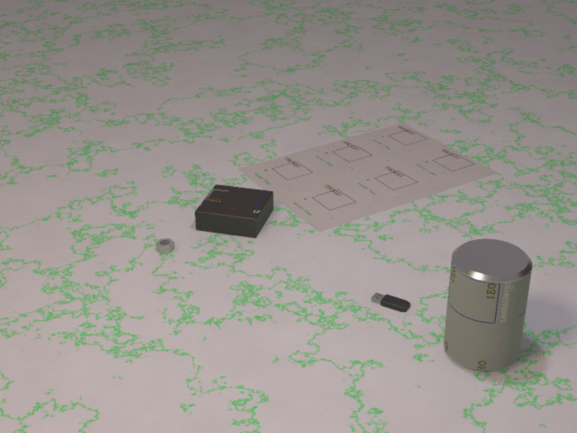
Need depth of the box near (234, 211) from the camera.
Answer: About 108.1cm.
For the nut near (165, 245) and the spot at pixel (476, 293), which is farther from the camera?
Answer: The nut near (165, 245).
Going by depth from the camera, is the can near (487, 304) the nearer one relative to the spot at pixel (443, 279)? Yes or no?
Answer: Yes.
I'd like to know how much farther the spot at pixel (326, 201) is than the spot at pixel (514, 301) from where the camera is.
Answer: About 34.4cm.
Camera distance of the spot at pixel (289, 170)?
Answer: About 124.1cm.
Guess how far the spot at pixel (371, 146) is from the lens.
Answer: About 130.6cm.
